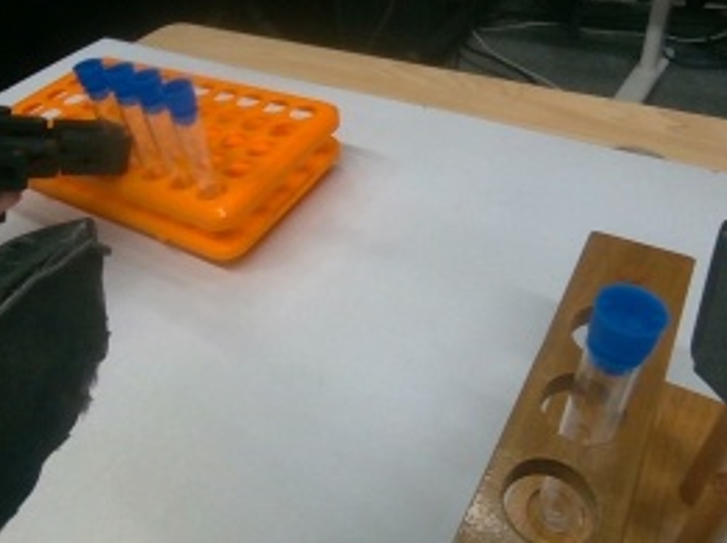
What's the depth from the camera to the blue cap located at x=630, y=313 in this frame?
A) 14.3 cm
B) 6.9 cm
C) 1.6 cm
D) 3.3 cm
A) 14.3 cm
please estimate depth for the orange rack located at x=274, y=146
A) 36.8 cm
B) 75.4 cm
A) 36.8 cm
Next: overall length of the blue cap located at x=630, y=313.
2.2 cm
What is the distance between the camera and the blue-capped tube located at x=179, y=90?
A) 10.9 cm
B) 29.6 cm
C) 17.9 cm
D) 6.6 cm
B) 29.6 cm
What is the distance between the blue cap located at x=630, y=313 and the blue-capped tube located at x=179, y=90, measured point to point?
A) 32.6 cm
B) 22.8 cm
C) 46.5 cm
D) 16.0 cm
B) 22.8 cm
